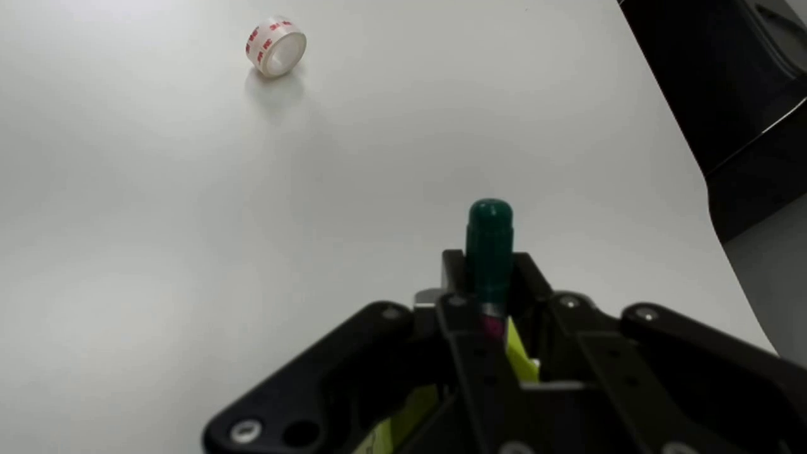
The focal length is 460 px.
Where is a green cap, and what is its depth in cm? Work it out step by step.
Location: (488, 235)
Opposite edges: (487, 312), (490, 199)
Apparent size = √((490 − 487)² + (312 − 199)²) = 113 px
Real size ≈ 3.9 cm
Distance from the camera = focal length × real size / apparent size = 460 × 3.9 / 113 = 15.9 cm
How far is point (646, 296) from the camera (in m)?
0.419
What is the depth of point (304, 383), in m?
0.095
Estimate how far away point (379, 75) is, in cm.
42.3
